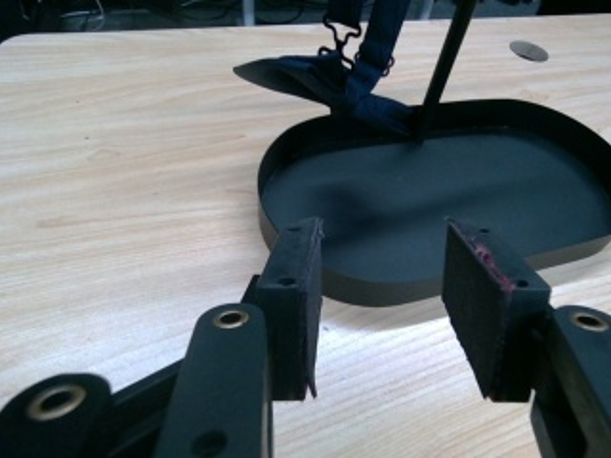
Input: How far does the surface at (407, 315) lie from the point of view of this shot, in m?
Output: 0.250
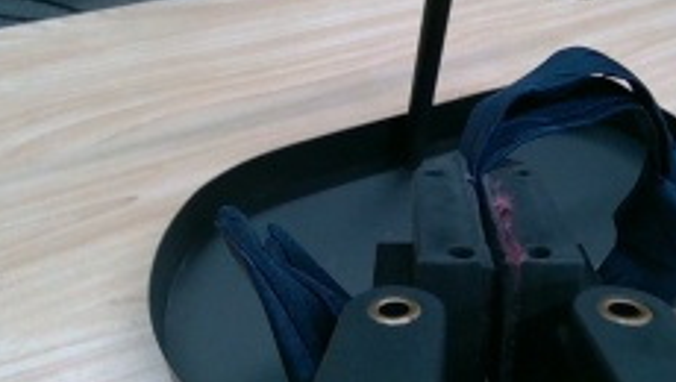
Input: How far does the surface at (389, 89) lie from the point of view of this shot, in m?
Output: 0.403
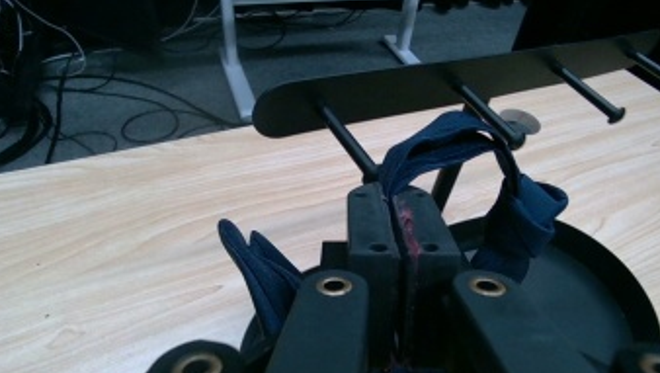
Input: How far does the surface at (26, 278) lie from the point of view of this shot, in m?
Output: 0.307
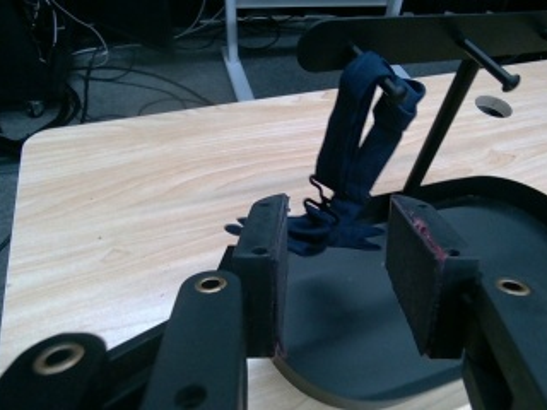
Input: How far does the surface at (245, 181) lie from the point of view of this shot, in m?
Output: 0.367
